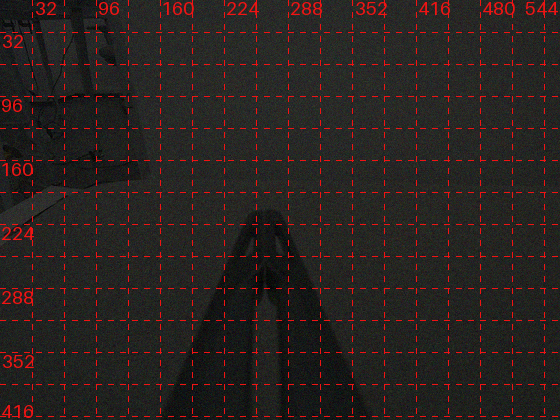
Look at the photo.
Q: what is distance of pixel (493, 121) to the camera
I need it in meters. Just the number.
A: 0.646
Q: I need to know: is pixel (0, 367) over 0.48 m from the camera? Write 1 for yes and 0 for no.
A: 0
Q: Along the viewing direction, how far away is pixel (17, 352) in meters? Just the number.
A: 0.207
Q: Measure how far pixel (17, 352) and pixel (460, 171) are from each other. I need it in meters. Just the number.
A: 0.844
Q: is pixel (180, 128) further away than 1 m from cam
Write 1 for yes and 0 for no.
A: 0
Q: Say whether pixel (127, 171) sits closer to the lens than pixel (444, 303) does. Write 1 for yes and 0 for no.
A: 0
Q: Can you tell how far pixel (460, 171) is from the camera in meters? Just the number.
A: 0.710
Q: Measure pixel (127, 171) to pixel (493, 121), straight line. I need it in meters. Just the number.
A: 1.439
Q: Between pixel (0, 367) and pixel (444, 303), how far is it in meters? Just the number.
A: 0.374
